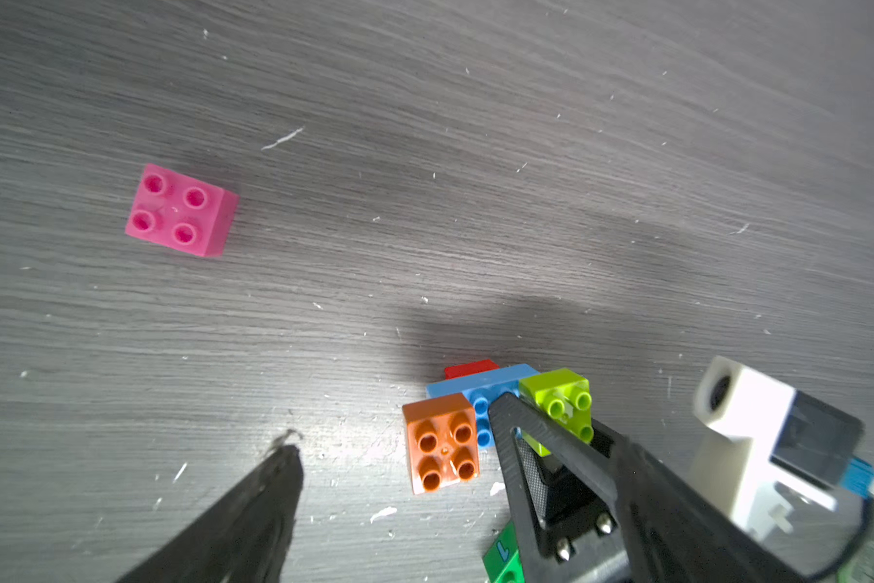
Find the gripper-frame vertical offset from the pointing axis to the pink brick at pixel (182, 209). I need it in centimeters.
Up by 4.6 centimeters.
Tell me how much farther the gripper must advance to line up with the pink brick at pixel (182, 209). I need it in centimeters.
8.7 centimeters.
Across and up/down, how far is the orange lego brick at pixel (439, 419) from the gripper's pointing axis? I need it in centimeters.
Left by 0.6 centimeters, then down by 3.7 centimeters.
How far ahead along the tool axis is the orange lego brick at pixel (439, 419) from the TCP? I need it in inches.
1.9 inches.
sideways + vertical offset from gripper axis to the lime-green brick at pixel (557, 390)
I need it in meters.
Right by 0.052 meters, then down by 0.034 meters.
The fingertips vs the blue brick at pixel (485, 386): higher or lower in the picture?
Lower.
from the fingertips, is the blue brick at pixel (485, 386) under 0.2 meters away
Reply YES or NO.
YES.
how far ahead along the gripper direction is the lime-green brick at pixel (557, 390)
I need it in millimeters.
62 millimeters.
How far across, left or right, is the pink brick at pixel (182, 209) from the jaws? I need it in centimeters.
Left by 12.6 centimeters.
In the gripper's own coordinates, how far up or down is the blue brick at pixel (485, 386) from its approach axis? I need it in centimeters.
Down by 3.9 centimeters.
